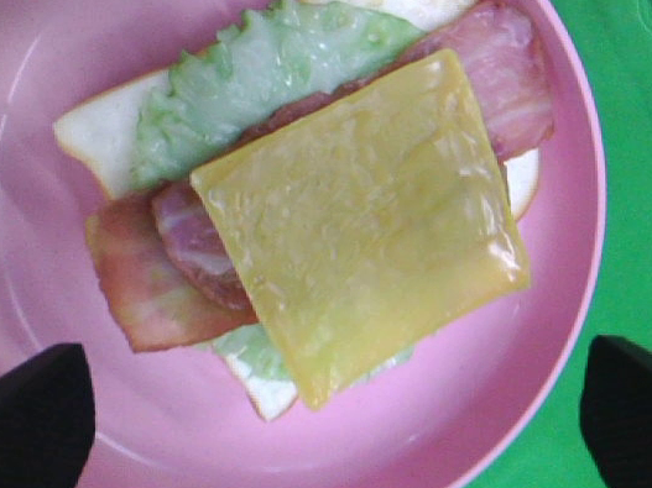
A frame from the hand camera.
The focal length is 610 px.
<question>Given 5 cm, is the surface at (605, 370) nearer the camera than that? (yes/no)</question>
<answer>no</answer>
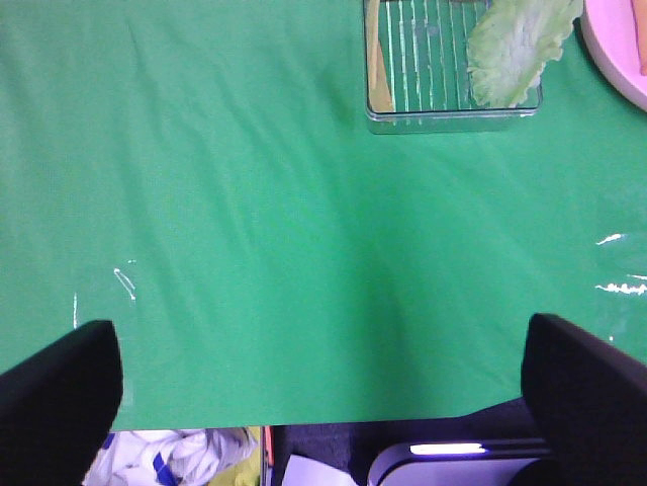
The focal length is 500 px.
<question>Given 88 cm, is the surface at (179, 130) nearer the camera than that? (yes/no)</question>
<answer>yes</answer>
